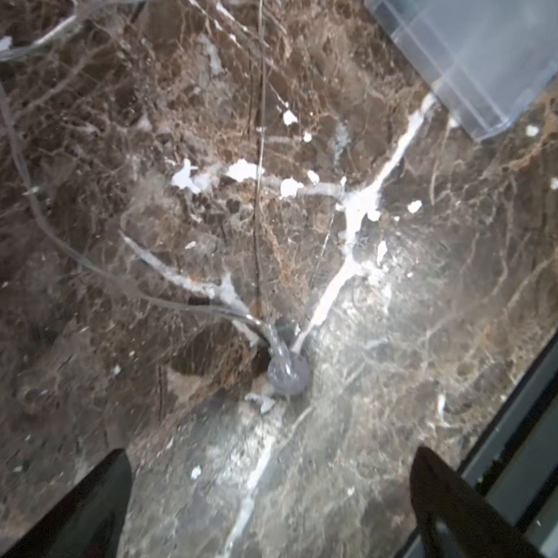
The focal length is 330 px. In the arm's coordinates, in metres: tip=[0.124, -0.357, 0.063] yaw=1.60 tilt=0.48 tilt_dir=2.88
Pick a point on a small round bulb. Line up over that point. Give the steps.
Small round bulb: pixel (287, 371)
Where the gripper would land: (252, 402)
Offset right in the image ≈ 0.016 m
Offset up in the image ≈ 0.013 m
Image right, in the arm's axes = (cos(yaw), sin(yaw)) = (cos(1.60), sin(1.60)) = (-0.029, 1.000)
Image up, in the arm's axes = (-sin(yaw), cos(yaw)) = (-1.000, -0.029)
Move = offset right · image right + offset up · image up = 0.016 · (-0.029, 1.000) + 0.013 · (-1.000, -0.029) = (-0.013, 0.016) m
Target = tip + move = (0.124, -0.357) + (-0.013, 0.016) = (0.111, -0.341) m
Distance to move = √((-0.013)² + 0.016²) = 0.021 m
Lined up already (within 0.02 m)? 0.021 ≥ 0.02, so no
